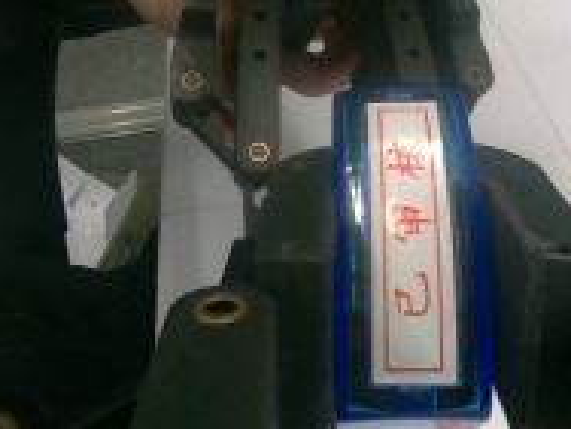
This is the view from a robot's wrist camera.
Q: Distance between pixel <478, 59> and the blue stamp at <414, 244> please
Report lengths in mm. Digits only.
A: 97
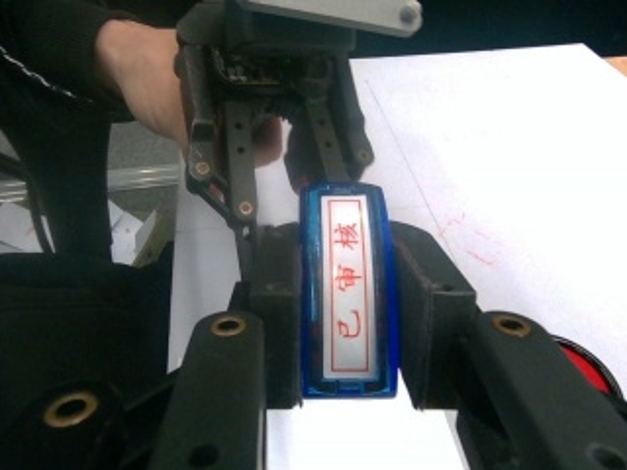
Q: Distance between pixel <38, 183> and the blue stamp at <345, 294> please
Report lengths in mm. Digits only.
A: 440
